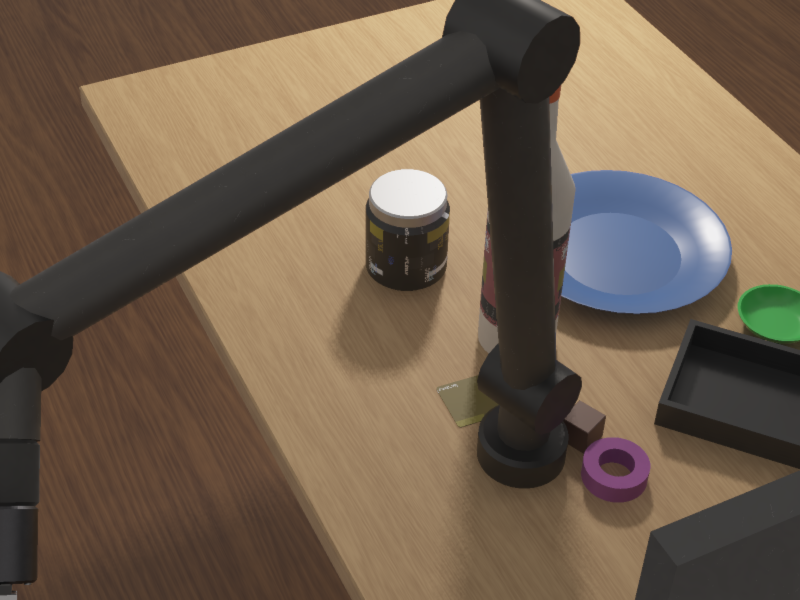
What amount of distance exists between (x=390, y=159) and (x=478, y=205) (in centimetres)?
12.5

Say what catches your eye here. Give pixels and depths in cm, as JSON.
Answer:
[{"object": "plate", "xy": [641, 244], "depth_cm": 144.5}, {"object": "block", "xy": [584, 426], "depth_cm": 122.4}]

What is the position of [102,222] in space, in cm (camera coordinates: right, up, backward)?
(-58.2, 15.2, -269.5)

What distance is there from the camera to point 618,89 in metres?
1.660

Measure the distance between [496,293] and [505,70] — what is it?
25.2 cm

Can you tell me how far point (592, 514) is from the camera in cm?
118.9

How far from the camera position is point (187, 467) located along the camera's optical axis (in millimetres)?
2247

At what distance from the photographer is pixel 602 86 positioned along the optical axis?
5.459 feet

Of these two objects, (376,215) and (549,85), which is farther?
(376,215)

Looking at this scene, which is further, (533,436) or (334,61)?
(334,61)

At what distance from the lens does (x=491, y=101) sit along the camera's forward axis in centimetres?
90.4

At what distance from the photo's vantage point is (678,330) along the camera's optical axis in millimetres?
1357

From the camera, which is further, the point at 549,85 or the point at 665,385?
the point at 665,385

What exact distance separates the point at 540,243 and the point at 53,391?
1539 mm

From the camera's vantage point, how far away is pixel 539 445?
1194 mm

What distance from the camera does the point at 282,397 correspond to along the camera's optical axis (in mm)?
1282

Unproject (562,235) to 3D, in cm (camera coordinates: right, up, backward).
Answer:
(14.5, 5.7, -122.6)

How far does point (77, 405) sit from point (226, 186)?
1.552 m
